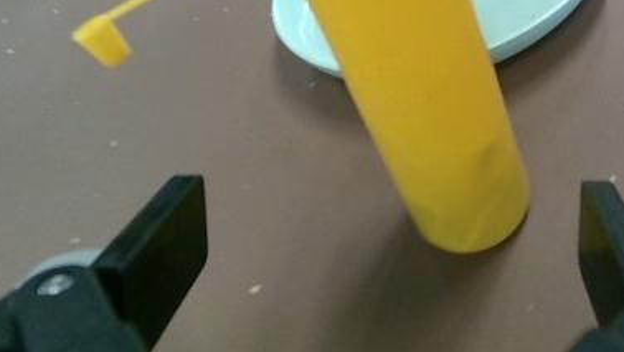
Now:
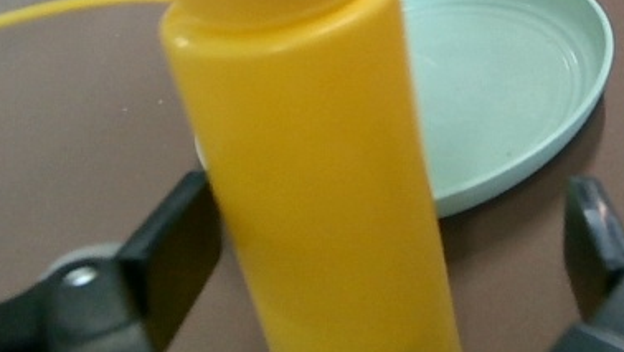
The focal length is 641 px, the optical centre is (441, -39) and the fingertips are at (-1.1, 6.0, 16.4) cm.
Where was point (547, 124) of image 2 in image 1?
out of view
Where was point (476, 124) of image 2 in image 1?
out of view
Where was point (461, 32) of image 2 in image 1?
out of view
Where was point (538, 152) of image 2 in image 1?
[555, 13]
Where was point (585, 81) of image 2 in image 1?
out of view
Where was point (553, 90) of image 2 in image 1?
out of view
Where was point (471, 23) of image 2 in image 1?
out of view
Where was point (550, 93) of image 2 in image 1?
out of view
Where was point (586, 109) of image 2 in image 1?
out of view
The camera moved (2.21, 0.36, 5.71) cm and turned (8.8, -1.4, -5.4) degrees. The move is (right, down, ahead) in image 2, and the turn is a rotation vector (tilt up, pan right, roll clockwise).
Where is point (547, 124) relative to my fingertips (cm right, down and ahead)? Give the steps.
Match in image 1: out of view, so can't triangulate
Depth ≈ 26.7 cm
Right of the camera = (x - centre x) * depth / focal length = (547 - 441) * 26.7 / 641 = 4.4 cm
Down from the camera = (y - centre y) * depth / focal length = (124 - (-39)) * 26.7 / 641 = 6.8 cm
From the fingertips = (right, down, depth) - fingertips = (4.4, 6.8, 26.7) - (-1.1, 6.0, 16.4) = (5.5, 0.8, 10.3) cm
Between the fingers? no
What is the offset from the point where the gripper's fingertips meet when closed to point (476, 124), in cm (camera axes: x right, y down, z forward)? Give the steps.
Match in image 1: out of view, so can't triangulate
Depth ≈ 28.2 cm
Right of the camera = (x - centre x) * depth / focal length = (476 - 441) * 28.2 / 641 = 1.5 cm
Down from the camera = (y - centre y) * depth / focal length = (124 - (-39)) * 28.2 / 641 = 7.2 cm
From the fingertips = (right, down, depth) - fingertips = (1.5, 7.2, 28.2) - (-1.1, 6.0, 16.4) = (2.6, 1.2, 11.8) cm
Between the fingers? no
